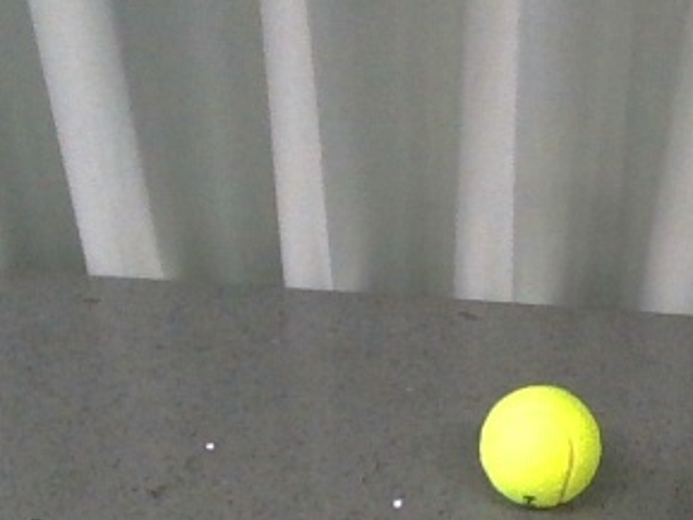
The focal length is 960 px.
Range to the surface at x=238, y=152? Approx. 75.0 centimetres.
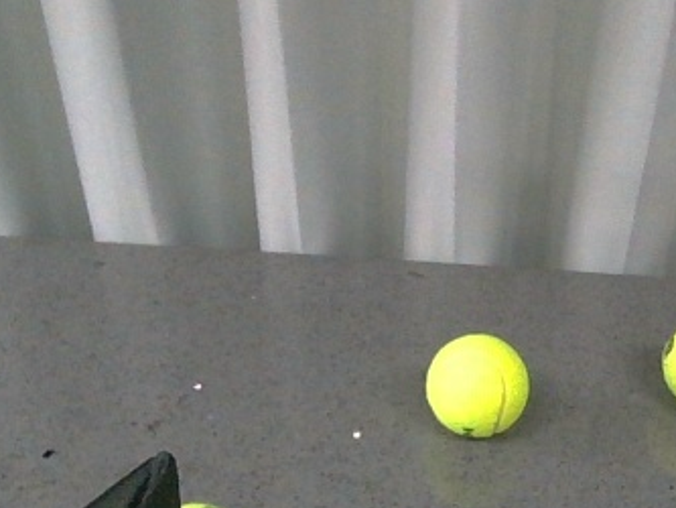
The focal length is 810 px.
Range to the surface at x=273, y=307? Approx. 67.8 centimetres.
